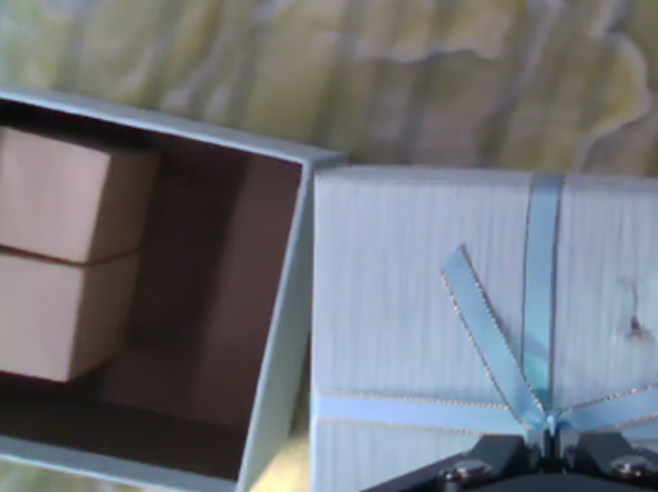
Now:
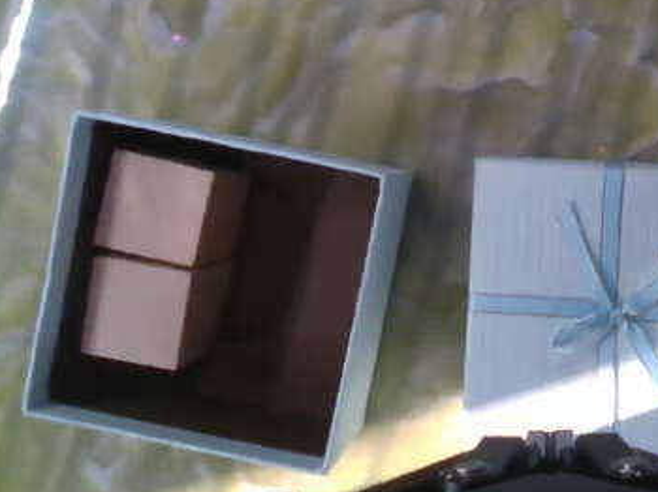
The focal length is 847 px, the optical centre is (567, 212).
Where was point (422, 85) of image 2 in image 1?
[359, 54]
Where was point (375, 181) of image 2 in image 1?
[297, 168]
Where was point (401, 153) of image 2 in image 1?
[334, 131]
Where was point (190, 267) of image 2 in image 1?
[82, 264]
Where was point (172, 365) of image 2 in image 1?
[62, 375]
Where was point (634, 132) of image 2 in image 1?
[600, 112]
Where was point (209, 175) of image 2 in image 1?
[105, 158]
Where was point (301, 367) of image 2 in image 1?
[220, 373]
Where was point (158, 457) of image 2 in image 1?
[57, 473]
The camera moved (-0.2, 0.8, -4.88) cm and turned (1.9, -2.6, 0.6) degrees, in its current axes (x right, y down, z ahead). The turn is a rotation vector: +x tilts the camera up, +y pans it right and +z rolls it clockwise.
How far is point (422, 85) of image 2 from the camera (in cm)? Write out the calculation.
Same point in image 1: (359, 54)
Lens distortion: small
Without the rotation = (359, 54) rotated by (-1.9, 2.6, -0.6) degrees = (399, 86)
Disparity in x = 399 − 422 = -23 px
Pixels from centre = 399 − 567 = -168 px
Depth = (focal length × move right − pixels from centre × move ahead) / disparity = (847 × (-0.2) − (-168) × (-4.88)) / (-23) = (-169.4 − 819.84) / (-23) = -989.24 / (-23) = 43.0 cm
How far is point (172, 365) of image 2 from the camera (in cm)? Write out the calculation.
Same point in image 1: (62, 375)
Lens distortion: small
Without the rotation = (62, 375) rotated by (-1.9, 2.6, -0.6) degrees = (111, 405)
Disparity in x = 111 − 172 = -61 px
Pixels from centre = 111 − 567 = -456 px
Depth = (focal length × move right − pixels from centre × move ahead) / disparity = (847 × (-0.2) − (-456) × (-4.88)) / (-61) = (-169.4 − 2225.28) / (-61) = -2394.68 / (-61) = 39.3 cm
